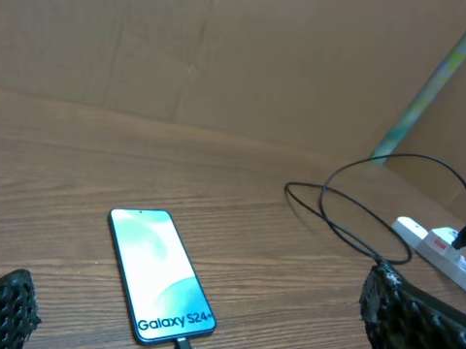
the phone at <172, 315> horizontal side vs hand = Left
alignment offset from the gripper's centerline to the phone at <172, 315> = Left by 0.5 in / down by 6.2 in
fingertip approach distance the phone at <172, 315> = 4.7 in
